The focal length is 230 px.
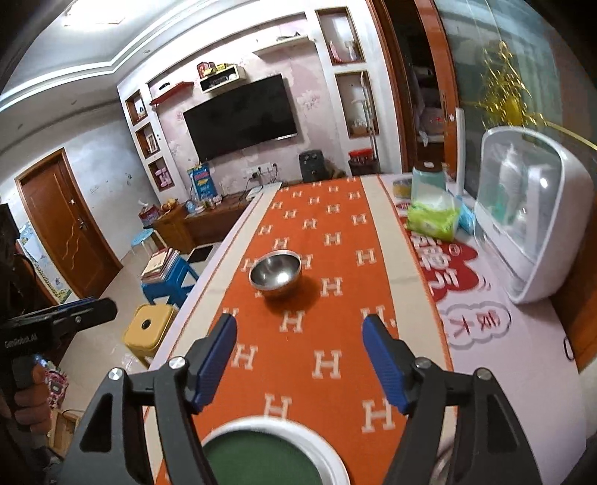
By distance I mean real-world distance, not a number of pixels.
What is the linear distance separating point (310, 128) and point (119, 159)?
3.060 m

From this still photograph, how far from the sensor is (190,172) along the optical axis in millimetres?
2226

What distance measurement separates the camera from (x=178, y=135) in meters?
1.993

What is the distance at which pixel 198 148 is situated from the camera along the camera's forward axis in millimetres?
2045

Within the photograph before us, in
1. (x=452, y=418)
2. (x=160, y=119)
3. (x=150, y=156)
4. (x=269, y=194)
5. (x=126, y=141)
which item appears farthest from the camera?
(x=126, y=141)

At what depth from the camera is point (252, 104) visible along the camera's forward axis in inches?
68.06

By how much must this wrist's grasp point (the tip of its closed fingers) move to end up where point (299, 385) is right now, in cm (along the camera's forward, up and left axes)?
(18.1, -16.0, 0.1)

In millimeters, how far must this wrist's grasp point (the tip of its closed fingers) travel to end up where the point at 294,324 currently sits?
292

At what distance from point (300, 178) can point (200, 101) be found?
1.347 m

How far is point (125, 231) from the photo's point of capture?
9.260 feet

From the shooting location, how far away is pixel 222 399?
309mm

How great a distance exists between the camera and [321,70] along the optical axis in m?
1.505

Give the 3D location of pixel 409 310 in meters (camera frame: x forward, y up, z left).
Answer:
(0.366, -0.095, -0.196)

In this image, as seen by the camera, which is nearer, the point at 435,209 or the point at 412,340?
the point at 412,340

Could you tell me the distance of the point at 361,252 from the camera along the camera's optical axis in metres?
0.523

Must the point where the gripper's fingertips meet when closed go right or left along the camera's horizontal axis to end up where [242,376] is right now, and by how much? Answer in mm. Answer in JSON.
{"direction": "left", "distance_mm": 98}

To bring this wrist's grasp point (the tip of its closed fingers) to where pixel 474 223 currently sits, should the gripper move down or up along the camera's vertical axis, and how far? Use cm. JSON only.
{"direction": "up", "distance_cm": 11.7}

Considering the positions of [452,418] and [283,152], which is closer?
[452,418]

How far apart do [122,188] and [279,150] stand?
2691 mm

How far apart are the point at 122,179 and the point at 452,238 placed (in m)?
4.047

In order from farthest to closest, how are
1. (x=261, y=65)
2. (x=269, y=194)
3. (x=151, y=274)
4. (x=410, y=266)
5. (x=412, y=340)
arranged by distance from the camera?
(x=261, y=65) > (x=151, y=274) > (x=269, y=194) > (x=410, y=266) > (x=412, y=340)

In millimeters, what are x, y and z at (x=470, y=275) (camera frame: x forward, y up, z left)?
(378, -38, -355)

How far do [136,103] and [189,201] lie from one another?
148.0 centimetres

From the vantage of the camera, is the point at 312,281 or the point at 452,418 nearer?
the point at 452,418

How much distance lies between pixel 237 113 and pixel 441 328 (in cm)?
224.7

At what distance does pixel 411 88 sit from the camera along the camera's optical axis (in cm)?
107.3

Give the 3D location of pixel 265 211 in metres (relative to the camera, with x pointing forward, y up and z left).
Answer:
(0.838, 0.171, 0.129)
